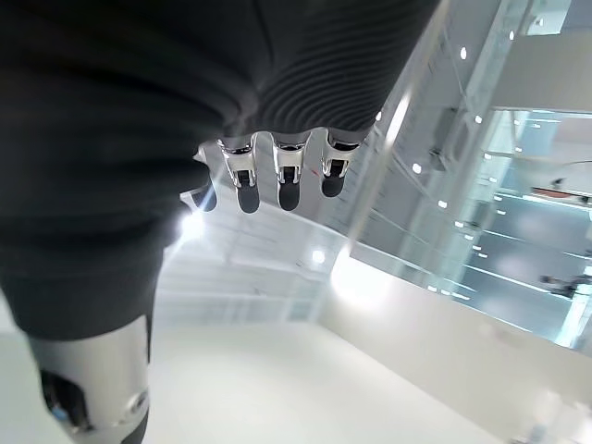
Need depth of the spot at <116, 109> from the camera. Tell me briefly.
Maybe 1.7 inches.
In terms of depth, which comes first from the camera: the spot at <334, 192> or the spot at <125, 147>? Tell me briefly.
The spot at <125, 147>, by the look of it.
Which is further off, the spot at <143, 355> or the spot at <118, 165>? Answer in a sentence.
That would be the spot at <143, 355>.
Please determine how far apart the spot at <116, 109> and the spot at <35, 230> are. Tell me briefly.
Just about 1.0 inches.
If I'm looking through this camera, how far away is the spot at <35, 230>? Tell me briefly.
Roughly 2.0 inches.
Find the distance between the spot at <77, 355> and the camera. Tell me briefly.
2.2 inches.
